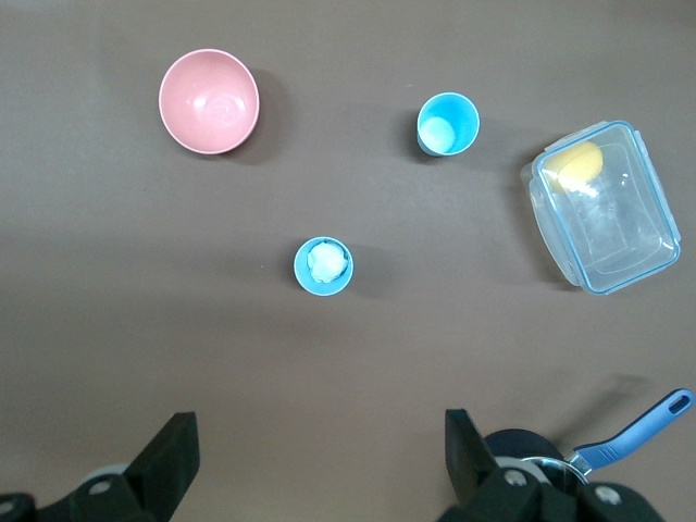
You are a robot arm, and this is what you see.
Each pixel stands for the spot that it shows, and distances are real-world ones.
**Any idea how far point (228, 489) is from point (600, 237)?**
About 67.0 cm, straight-line.

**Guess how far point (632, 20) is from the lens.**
It's 57.4 cm away.

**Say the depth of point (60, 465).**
That's 67.6 cm.

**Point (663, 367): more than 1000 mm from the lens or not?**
No.

